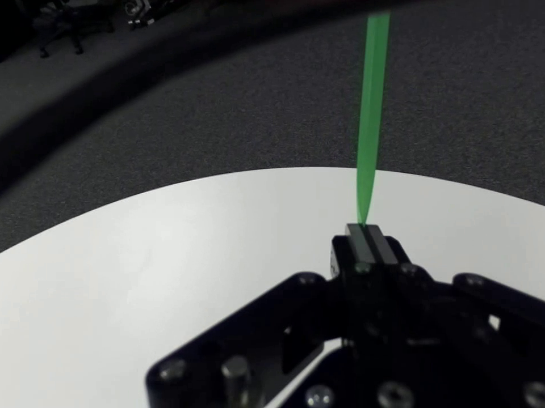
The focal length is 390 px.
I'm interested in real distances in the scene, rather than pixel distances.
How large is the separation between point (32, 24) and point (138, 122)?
2310 millimetres

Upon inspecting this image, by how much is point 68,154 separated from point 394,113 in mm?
1668

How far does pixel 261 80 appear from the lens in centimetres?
220.4

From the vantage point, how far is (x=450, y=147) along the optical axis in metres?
1.54

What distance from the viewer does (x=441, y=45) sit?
81.41 inches

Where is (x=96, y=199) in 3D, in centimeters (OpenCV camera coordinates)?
(-79.6, -1.9, 179.7)

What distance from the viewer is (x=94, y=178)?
1910 millimetres

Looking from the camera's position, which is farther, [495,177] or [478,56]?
[478,56]

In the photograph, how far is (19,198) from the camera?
1920 mm

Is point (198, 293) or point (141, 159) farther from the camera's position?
point (141, 159)

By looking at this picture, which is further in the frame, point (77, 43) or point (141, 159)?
point (77, 43)

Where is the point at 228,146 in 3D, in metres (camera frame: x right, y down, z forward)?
(-0.208, -0.275, 1.860)

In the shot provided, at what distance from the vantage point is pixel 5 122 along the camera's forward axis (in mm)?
2579

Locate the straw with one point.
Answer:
(371, 114)

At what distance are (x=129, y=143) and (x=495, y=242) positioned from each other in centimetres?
194.2

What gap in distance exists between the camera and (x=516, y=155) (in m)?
1.44

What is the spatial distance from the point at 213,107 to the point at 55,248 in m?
1.68

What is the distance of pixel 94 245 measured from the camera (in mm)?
527
